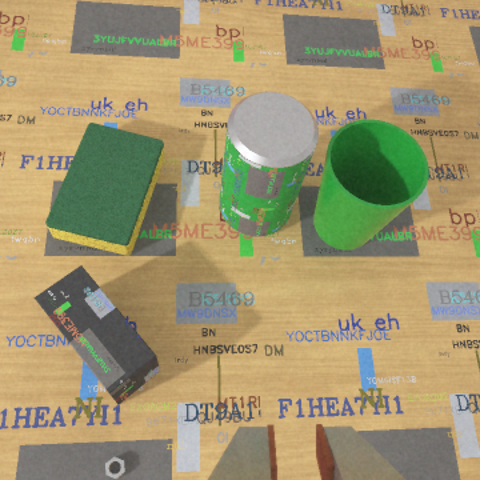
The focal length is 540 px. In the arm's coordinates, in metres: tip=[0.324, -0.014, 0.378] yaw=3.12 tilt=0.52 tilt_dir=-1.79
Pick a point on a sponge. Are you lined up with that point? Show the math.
Sponge: at (107, 190)
Spot straight below the gripper: (224, 472)
Error right in the picture ~ -0.106 m
Error up in the picture ~ 0.217 m
Picture right, in the arm's axes = (cos(yaw), sin(yaw)) = (cos(3.12), sin(3.12)) = (-1.000, 0.022)
Picture up, in the arm's axes = (-sin(yaw), cos(yaw)) = (-0.022, -1.000)
Move = error right * picture right + error up * picture up = -0.106 * (-1.000, 0.022) + 0.217 * (-0.022, -1.000) = (0.101, -0.219) m
New position = tip + move = (0.324, -0.014) + (0.101, -0.219) = (0.425, -0.233) m
Length of the move = sqrt(0.101**2 + (-0.219)**2) = 0.241 m
Lined up (within 0.02 m)? 0.241 >= 0.02, so no
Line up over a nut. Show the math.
Nut: at (108, 467)
Spot straight below the gripper: (224, 472)
Error right in the picture ~ -0.083 m
Error up in the picture ~ 0.004 m
Picture right, in the arm's axes = (cos(yaw), sin(yaw)) = (cos(3.12), sin(3.12)) = (-1.000, 0.022)
Picture up, in the arm's axes = (-sin(yaw), cos(yaw)) = (-0.022, -1.000)
Move = error right * picture right + error up * picture up = -0.083 * (-1.000, 0.022) + 0.004 * (-0.022, -1.000) = (0.083, -0.006) m
New position = tip + move = (0.324, -0.014) + (0.083, -0.006) = (0.407, -0.020) m
Length of the move = sqrt(0.083**2 + (-0.006)**2) = 0.083 m
Lined up to begin with (within 0.02 m)? 0.083 >= 0.02, so no
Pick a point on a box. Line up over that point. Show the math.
Box: at (99, 334)
Spot straight below the gripper: (224, 472)
Error right in the picture ~ -0.093 m
Error up in the picture ~ 0.087 m
Picture right, in the arm's axes = (cos(yaw), sin(yaw)) = (cos(3.12), sin(3.12)) = (-1.000, 0.022)
Picture up, in the arm's axes = (-sin(yaw), cos(yaw)) = (-0.022, -1.000)
Move = error right * picture right + error up * picture up = -0.093 * (-1.000, 0.022) + 0.087 * (-0.022, -1.000) = (0.091, -0.089) m
New position = tip + move = (0.324, -0.014) + (0.091, -0.089) = (0.415, -0.103) m
Length of the move = sqrt(0.091**2 + (-0.089)**2) = 0.127 m
Lined up to begin with (within 0.02 m)? 0.127 >= 0.02, so no
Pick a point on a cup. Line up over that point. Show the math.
Cup: at (371, 176)
Spot straight below the gripper: (224, 472)
Error right in the picture ~ 0.119 m
Error up in the picture ~ 0.238 m
Picture right, in the arm's axes = (cos(yaw), sin(yaw)) = (cos(3.12), sin(3.12)) = (-1.000, 0.022)
Picture up, in the arm's axes = (-sin(yaw), cos(yaw)) = (-0.022, -1.000)
Move = error right * picture right + error up * picture up = 0.119 * (-1.000, 0.022) + 0.238 * (-0.022, -1.000) = (-0.124, -0.235) m
New position = tip + move = (0.324, -0.014) + (-0.124, -0.235) = (0.200, -0.249) m
Length of the move = sqrt((-0.124)**2 + (-0.235)**2) = 0.266 m
Lined up to begin with (within 0.02 m)? 0.266 >= 0.02, so no
